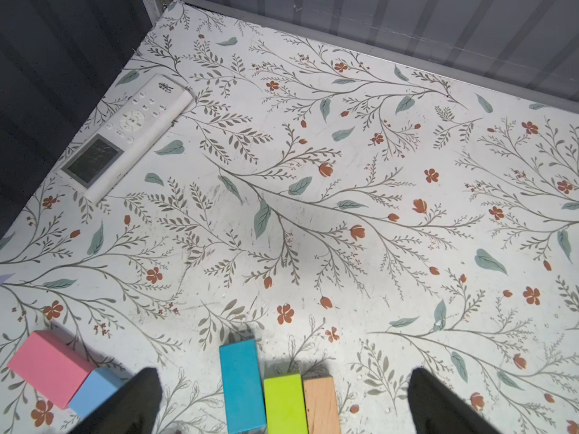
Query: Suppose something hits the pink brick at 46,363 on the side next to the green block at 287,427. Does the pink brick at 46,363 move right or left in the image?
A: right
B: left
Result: B
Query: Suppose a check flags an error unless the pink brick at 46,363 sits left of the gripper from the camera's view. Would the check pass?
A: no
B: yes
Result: B
